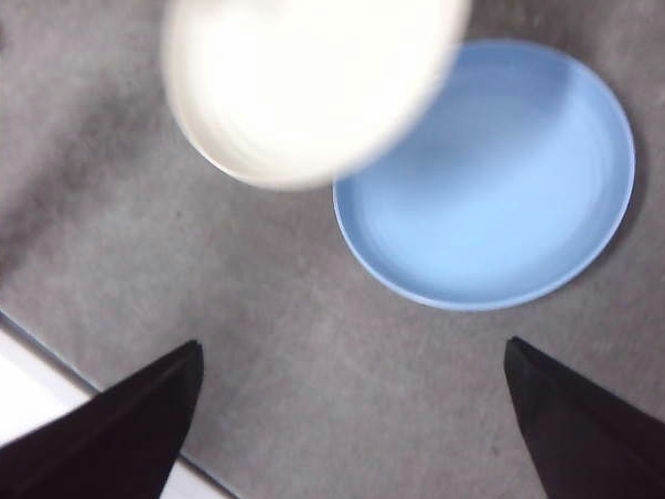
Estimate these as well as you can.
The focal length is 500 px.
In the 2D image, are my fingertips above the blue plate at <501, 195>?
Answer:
no
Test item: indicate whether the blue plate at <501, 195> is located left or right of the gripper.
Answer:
right
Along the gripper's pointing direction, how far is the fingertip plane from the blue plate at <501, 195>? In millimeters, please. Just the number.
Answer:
229
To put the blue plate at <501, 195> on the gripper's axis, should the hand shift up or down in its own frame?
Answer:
down
